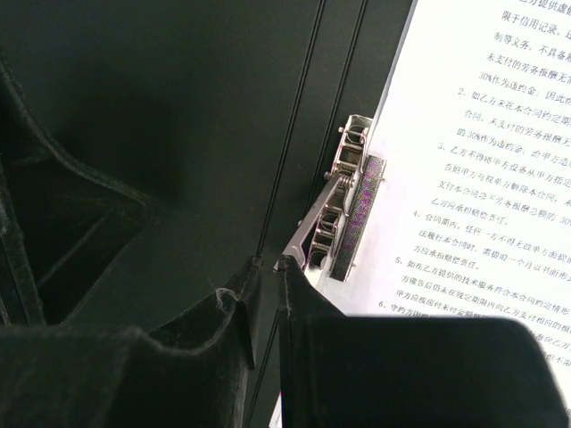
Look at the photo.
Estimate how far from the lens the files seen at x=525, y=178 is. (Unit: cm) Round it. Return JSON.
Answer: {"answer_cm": 19}
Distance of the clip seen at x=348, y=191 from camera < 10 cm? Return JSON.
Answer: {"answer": false}
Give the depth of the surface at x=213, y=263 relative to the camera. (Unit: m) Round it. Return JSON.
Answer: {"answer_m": 0.23}
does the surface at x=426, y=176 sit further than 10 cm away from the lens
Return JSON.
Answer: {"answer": true}
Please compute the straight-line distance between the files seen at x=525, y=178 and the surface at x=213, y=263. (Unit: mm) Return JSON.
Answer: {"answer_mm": 170}
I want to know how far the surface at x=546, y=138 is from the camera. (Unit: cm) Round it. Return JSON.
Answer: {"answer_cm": 18}
